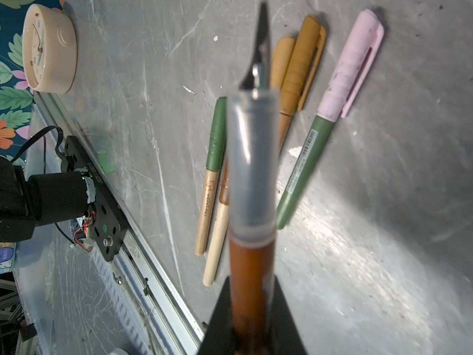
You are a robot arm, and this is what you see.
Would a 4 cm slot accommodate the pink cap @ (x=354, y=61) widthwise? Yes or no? Yes
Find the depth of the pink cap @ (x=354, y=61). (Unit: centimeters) 12.7
